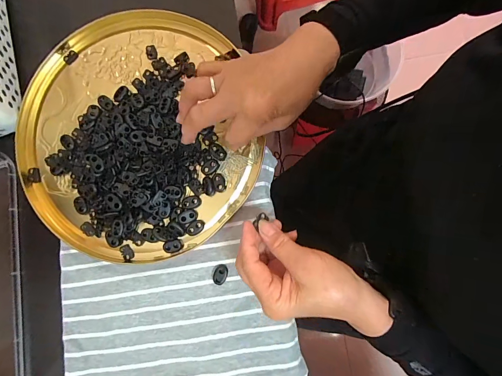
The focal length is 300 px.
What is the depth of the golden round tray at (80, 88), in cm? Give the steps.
Edges: (121, 11), (120, 263)
Actual size ≈ 30.3 cm
Size in pixels = √((121 - 120)² + (263 - 11)²) = 252 px
Depth = focal length × actual size / size in pixels = 300 × 30.3 / 252 = 36.1 cm
